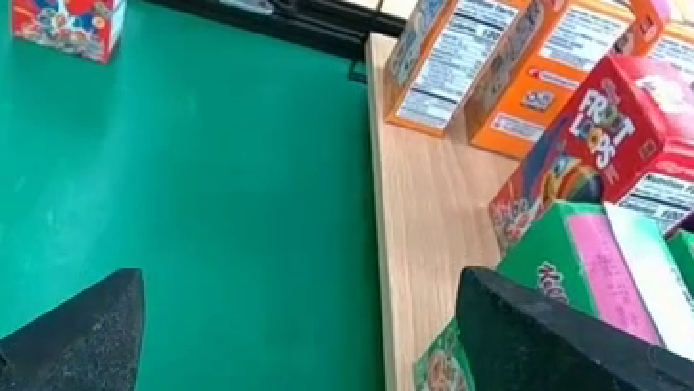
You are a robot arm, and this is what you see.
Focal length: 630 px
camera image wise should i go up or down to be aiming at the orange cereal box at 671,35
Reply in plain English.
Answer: For the fingers to point right at the orange cereal box at 671,35, the wrist-cam view says move up.
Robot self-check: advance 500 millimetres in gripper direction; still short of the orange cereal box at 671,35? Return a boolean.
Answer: false
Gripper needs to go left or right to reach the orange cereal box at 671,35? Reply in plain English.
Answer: From the hand's current position, the orange cereal box at 671,35 is to the right.
